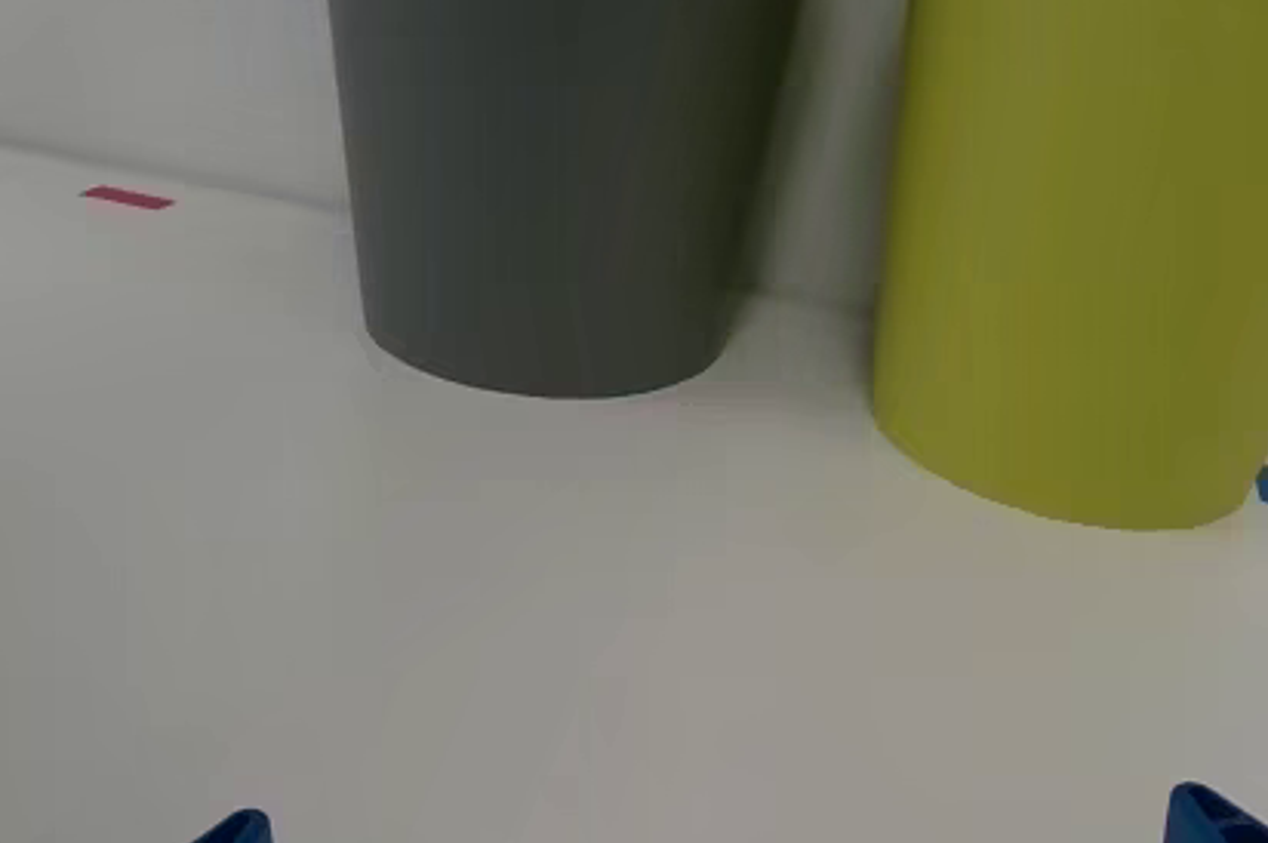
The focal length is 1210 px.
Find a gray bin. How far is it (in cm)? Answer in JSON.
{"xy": [564, 26], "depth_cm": 39.6}
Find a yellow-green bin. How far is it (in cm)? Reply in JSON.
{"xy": [1149, 121], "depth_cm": 36.0}
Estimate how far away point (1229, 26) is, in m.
0.34
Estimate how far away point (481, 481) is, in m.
0.41
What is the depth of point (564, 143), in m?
0.42
